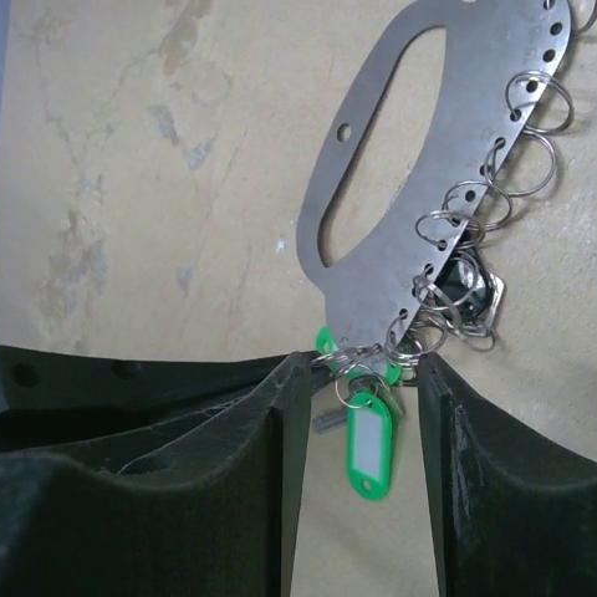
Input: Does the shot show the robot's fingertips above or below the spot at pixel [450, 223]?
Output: Below.
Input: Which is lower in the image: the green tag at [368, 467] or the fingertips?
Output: The green tag at [368, 467].
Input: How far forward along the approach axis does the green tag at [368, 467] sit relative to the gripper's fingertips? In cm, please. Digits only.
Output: 0.6
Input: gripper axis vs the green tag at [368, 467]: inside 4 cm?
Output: No.
